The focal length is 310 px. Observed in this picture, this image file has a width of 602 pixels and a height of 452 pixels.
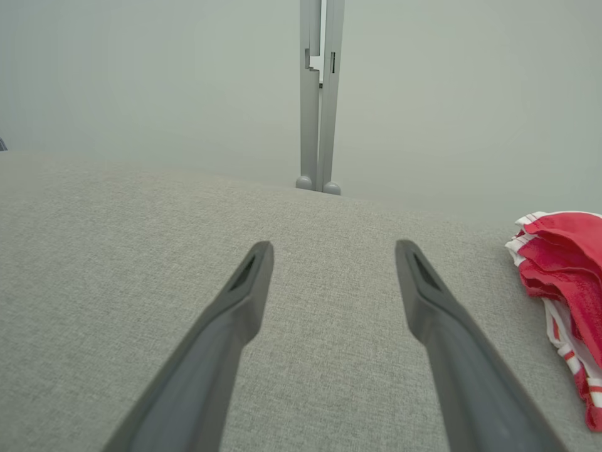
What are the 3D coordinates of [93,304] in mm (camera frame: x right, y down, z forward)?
(-153, 58, 236)

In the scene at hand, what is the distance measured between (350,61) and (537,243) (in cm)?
45.4

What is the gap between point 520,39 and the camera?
45.8 cm

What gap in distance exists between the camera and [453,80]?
0.520 m

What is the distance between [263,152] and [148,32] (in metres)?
0.339

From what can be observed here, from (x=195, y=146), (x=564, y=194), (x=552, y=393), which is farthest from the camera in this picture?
(x=195, y=146)

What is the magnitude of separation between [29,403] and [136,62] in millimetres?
738

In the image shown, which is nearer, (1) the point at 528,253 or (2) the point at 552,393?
(2) the point at 552,393

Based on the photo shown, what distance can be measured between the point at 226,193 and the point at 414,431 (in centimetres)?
31.3

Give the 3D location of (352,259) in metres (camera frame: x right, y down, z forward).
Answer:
(0.047, 0.031, 0.279)

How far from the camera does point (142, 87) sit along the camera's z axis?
73.8cm

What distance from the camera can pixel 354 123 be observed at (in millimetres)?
617

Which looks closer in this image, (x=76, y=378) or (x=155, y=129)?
(x=76, y=378)

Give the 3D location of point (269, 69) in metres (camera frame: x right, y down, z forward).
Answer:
(-0.061, -0.314, 0.622)

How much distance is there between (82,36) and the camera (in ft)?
2.343

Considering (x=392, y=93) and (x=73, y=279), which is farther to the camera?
(x=392, y=93)

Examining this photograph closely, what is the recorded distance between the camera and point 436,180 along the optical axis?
62.5 centimetres

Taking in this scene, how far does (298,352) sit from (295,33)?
57.5 cm

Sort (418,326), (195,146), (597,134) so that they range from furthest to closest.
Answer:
(195,146)
(597,134)
(418,326)

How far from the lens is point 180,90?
0.710 meters

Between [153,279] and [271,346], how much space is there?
0.382 feet

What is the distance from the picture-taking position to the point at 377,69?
1.805 feet

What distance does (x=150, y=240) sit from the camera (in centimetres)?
29.9
